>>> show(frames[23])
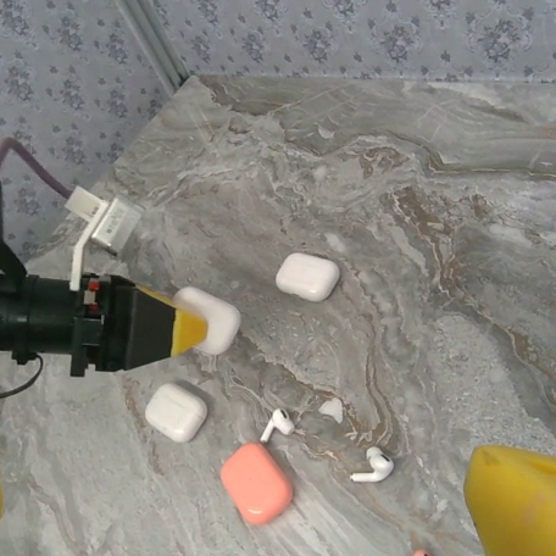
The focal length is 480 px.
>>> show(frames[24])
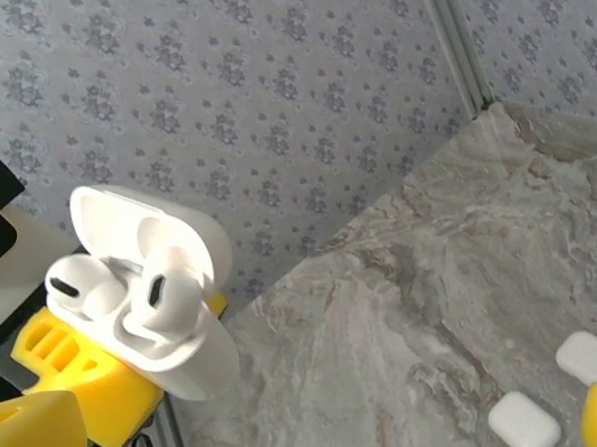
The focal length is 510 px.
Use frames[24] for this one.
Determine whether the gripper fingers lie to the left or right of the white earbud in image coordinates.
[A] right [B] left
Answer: [A] right
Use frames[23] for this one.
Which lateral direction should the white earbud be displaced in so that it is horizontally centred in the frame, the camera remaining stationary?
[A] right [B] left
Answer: [B] left
